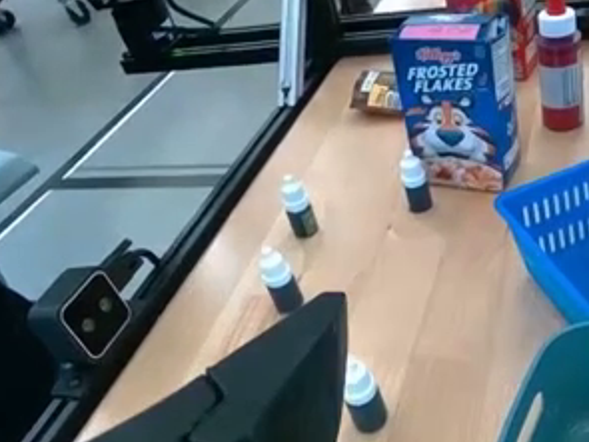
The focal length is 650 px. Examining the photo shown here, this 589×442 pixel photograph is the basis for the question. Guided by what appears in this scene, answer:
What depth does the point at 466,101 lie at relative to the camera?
43.1cm

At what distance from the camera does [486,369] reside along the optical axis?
0.348 meters

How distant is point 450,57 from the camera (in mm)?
418

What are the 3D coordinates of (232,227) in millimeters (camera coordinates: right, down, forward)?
(-46, 5, 538)

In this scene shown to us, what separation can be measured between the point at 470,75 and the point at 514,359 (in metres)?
0.188

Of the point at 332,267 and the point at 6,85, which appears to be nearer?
the point at 332,267

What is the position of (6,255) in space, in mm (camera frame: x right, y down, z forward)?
(-904, 108, 2298)

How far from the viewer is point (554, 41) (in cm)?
45.8

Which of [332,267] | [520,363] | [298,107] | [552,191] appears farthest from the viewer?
[298,107]

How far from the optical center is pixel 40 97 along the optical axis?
3392 mm

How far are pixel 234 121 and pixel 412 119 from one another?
7.195 feet

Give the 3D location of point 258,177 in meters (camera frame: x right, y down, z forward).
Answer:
(-0.028, -0.039, 0.586)

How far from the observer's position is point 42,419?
42.4 centimetres

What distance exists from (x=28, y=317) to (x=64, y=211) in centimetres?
210.3

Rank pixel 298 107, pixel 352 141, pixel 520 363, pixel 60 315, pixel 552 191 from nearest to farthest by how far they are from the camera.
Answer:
pixel 520 363 → pixel 552 191 → pixel 60 315 → pixel 352 141 → pixel 298 107

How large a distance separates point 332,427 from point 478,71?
36.2 centimetres

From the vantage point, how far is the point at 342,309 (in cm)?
10.1

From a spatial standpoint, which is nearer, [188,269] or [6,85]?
[188,269]

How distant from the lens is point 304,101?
26.72 inches

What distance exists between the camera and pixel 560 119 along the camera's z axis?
49.5cm

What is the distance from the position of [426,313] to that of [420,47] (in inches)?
6.93

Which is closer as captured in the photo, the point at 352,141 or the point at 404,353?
the point at 404,353

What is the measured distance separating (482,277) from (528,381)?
5.70 inches
